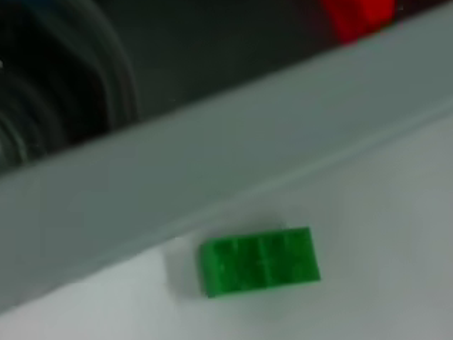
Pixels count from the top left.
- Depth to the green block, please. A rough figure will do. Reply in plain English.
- It's roughly 24 cm from the lens.
